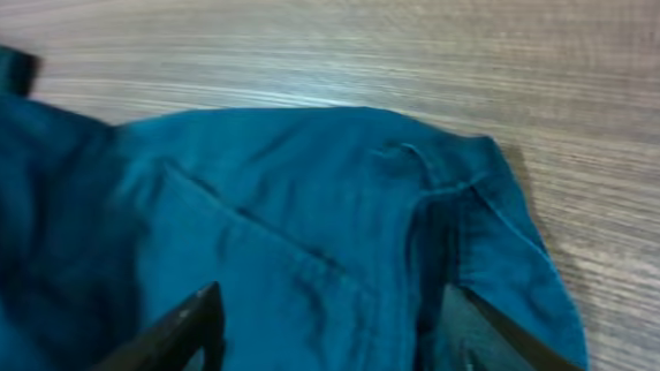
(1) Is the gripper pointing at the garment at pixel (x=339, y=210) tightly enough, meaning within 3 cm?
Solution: Yes
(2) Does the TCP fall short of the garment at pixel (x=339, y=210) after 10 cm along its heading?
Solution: No
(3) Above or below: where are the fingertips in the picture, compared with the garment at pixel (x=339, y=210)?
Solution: Below
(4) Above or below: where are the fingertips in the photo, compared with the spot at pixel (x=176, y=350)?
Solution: Above
